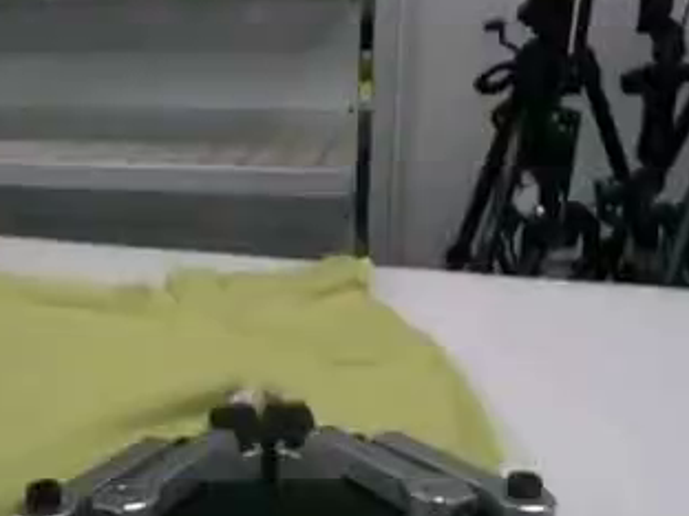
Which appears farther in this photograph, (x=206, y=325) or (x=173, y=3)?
(x=173, y=3)

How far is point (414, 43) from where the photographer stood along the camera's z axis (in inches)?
54.65

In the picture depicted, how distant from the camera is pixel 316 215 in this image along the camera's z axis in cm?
138.1

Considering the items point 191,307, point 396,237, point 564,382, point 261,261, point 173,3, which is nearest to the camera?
point 564,382

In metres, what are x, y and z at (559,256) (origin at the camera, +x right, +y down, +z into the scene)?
(0.299, -0.001, 1.087)

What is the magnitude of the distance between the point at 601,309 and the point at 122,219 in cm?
113.4

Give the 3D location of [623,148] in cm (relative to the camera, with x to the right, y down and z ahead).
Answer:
(39.6, -15.7, 111.7)

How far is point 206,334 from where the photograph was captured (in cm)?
43.8

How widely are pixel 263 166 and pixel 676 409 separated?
778mm

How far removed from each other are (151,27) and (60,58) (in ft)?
0.657

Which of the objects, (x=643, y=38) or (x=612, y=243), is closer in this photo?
(x=612, y=243)

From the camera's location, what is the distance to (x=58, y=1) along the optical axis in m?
1.323

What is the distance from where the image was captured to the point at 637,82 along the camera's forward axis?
1017 millimetres

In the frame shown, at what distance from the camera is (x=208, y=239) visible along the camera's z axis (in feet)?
4.667

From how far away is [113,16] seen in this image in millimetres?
1323

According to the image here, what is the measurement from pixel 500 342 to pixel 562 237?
0.650 metres

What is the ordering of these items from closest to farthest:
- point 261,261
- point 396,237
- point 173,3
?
point 261,261 < point 173,3 < point 396,237

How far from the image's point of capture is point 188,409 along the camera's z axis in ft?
1.186

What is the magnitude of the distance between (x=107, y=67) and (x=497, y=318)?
1.119 metres

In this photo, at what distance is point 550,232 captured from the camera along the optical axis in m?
1.032

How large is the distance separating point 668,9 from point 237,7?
2.234 feet

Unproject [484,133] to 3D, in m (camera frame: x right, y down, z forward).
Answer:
(0.253, -0.231, 1.406)

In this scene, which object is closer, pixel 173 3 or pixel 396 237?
pixel 173 3
